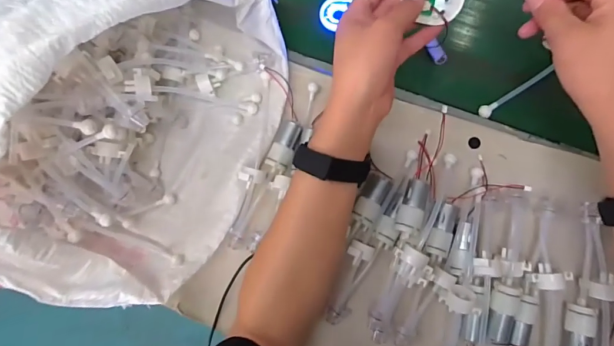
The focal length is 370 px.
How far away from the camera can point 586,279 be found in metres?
0.388

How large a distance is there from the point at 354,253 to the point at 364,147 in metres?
0.121

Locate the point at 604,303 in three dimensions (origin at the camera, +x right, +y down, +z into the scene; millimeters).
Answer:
(305, 133, 380)

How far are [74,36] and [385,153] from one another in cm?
32.0

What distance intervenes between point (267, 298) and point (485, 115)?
0.317 m

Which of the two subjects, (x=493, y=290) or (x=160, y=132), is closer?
(x=493, y=290)

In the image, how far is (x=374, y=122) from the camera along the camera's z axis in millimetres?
333

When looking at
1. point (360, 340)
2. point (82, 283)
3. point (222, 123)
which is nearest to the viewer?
point (82, 283)

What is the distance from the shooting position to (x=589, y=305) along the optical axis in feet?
1.264

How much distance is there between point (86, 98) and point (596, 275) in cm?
54.5

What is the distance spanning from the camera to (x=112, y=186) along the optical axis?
0.407m

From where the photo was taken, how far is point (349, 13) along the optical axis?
33.5cm

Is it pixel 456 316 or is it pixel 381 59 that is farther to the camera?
pixel 456 316

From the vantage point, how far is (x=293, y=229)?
339 millimetres

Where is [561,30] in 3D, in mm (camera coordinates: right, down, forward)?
(211, -118, 307)

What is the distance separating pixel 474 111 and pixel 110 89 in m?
0.406

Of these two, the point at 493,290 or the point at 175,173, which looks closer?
the point at 493,290

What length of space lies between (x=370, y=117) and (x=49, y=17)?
26.6 cm

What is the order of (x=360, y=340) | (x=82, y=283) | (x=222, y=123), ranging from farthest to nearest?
1. (x=222, y=123)
2. (x=360, y=340)
3. (x=82, y=283)

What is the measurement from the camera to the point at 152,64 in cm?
43.2

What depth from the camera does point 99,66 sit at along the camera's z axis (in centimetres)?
37.4

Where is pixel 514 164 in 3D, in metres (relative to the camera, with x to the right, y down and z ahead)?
(0.236, -0.010, 0.421)

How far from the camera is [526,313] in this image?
0.380 meters
